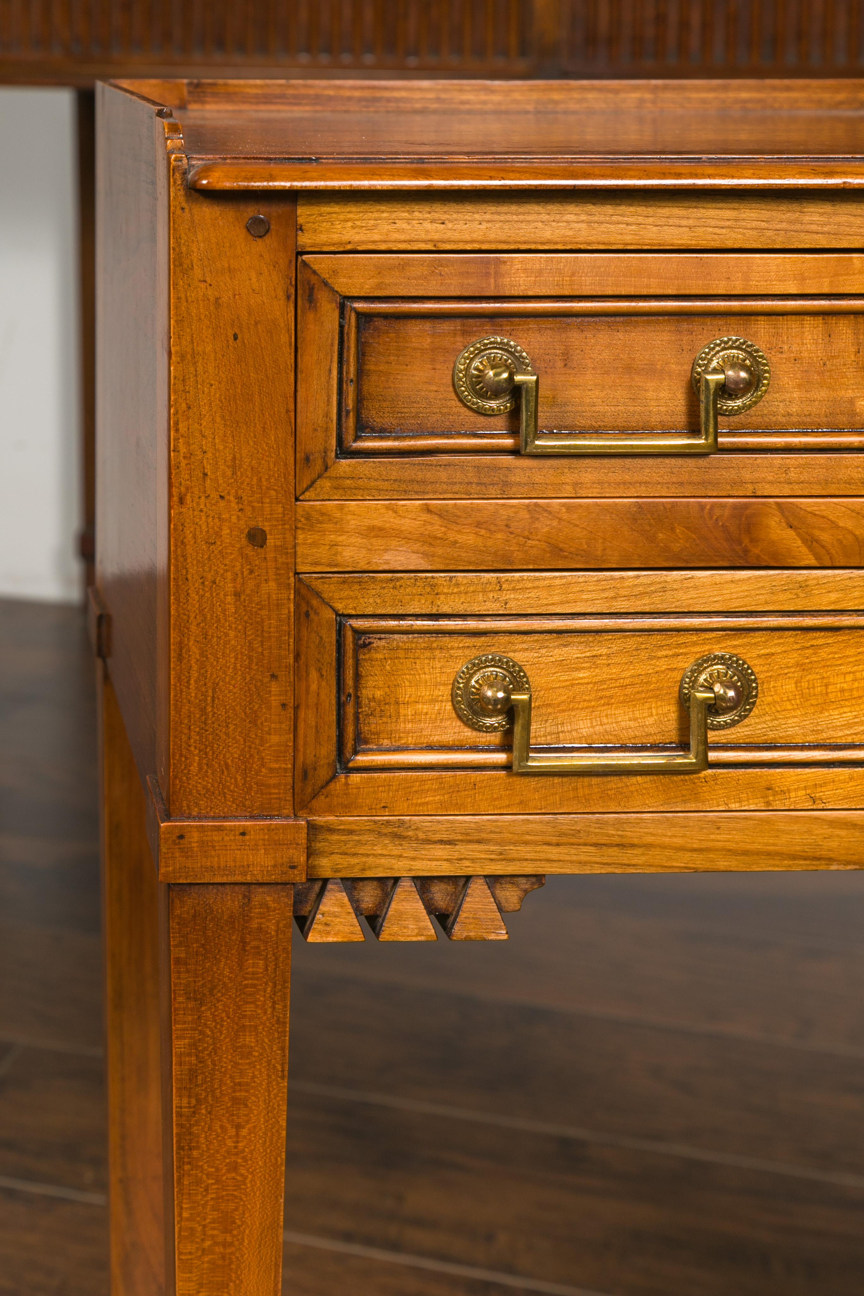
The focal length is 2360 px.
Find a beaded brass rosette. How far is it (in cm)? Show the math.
Location: (485, 688)
Edges: (471, 726), (505, 657)
Apparent size = sqrt((505 - 471)^2 + (726 - 657)^2) = 77 px
True size ≈ 3.6 cm
Distance from the camera = focal length * true size / apparent size = 2360 * 3.6 / 77 = 110.3 cm
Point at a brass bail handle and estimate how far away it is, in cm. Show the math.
Location: (518, 382)
Edges: (456, 393), (759, 398)
Apparent size = sqrt((759 - 456)^2 + (398 - 393)^2) = 303 px
True size ≈ 13.8 cm
Distance from the camera = focal length * true size / apparent size = 2360 * 13.8 / 303 = 107.5 cm
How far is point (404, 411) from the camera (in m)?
1.07
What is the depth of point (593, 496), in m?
1.08
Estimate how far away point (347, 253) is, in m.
1.05
